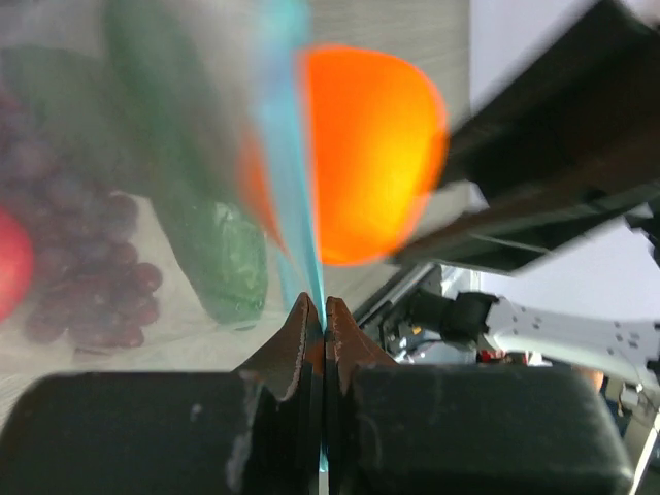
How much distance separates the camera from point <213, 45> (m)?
0.309 metres.
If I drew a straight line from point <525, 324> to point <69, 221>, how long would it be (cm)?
52.4 centimetres.
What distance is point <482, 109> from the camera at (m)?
0.177 metres.
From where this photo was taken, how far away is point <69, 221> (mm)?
273 millimetres.
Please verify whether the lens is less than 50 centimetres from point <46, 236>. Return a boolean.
True
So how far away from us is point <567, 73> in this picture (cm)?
15.9 centimetres.
